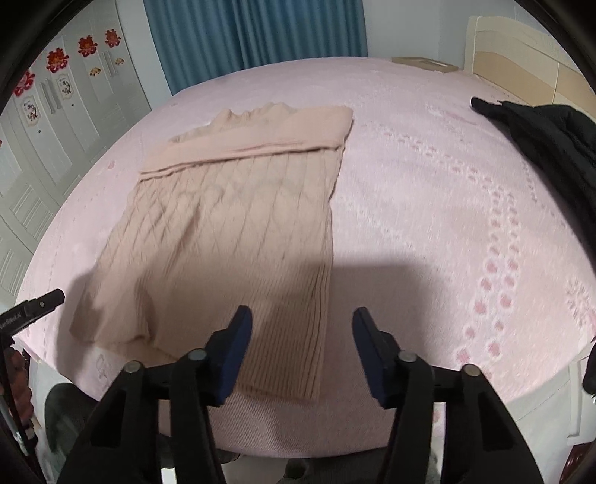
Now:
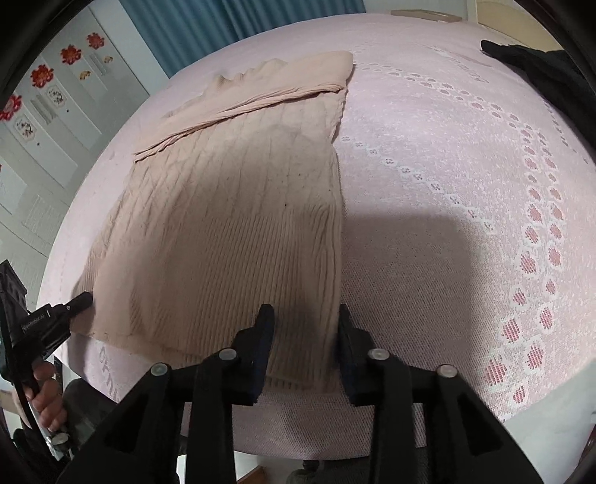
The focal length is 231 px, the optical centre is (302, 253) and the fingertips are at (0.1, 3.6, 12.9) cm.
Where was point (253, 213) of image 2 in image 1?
[252, 256]
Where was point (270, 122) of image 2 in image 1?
[275, 171]
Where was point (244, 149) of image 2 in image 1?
[251, 193]
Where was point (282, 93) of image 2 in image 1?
[287, 143]
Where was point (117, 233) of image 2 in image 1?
[124, 247]
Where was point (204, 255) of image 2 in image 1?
[208, 282]
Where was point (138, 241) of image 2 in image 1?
[148, 258]
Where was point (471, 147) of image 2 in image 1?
[444, 211]
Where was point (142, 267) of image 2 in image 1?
[150, 282]
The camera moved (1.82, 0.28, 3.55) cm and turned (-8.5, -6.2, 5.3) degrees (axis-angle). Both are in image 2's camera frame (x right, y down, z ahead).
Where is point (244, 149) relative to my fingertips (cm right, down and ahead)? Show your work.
In image 1: (251, 193)
Lens distortion: too large to triangulate
Estimated depth: about 19.1 cm
Right of the camera: about -5.3 cm
Down from the camera: about -9.5 cm
Offset = (right, down, depth) - fingertips = (-5.3, -9.5, 19.1) - (0.1, 3.6, 12.9) = (-5.4, -13.1, 6.2) cm
Between the fingers? no
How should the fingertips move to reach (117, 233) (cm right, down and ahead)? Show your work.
In image 1: (124, 247)
Lens distortion: too large to triangulate
Estimated depth: about 21.7 cm
Right of the camera: about -22.9 cm
Down from the camera: about -2.4 cm
Offset = (right, down, depth) - fingertips = (-22.9, -2.4, 21.7) - (0.1, 3.6, 12.9) = (-23.0, -6.0, 8.8) cm
Between the fingers? no
